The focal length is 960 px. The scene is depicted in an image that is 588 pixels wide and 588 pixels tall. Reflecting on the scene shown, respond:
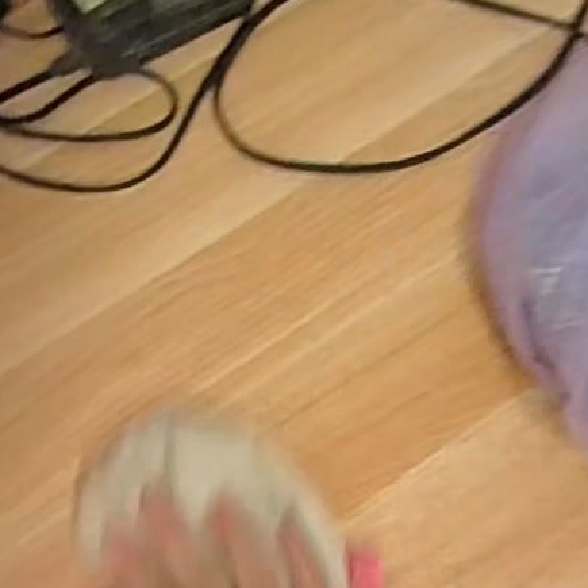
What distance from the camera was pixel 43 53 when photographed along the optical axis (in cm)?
51.1

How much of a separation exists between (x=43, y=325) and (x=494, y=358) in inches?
9.07

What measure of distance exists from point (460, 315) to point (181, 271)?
145mm

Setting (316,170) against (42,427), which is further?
(316,170)

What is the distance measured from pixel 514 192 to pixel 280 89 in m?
0.135

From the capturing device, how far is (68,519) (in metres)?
0.455

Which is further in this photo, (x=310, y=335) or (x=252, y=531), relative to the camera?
(x=310, y=335)

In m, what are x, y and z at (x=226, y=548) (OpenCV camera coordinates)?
(-0.031, 0.118, 0.441)

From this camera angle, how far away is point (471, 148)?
52.4 cm

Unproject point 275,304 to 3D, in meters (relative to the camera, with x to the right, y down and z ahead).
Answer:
(-0.010, 0.006, 0.497)

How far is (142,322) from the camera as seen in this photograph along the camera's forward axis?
1.597 ft

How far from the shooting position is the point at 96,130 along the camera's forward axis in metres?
0.509

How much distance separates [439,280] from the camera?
0.507 m

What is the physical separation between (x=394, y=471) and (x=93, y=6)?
275 mm

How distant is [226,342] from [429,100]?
0.175 meters

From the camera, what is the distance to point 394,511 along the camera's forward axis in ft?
1.543

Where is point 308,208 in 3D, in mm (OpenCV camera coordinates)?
(8, -45, 512)

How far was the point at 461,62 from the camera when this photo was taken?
21.35 inches

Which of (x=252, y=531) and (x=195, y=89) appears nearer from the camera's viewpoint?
(x=252, y=531)

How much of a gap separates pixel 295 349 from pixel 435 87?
0.167 metres

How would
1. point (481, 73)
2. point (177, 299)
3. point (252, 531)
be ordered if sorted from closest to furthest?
point (252, 531), point (177, 299), point (481, 73)

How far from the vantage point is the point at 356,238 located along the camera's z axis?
20.08 inches

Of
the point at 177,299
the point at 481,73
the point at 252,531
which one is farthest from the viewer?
the point at 481,73
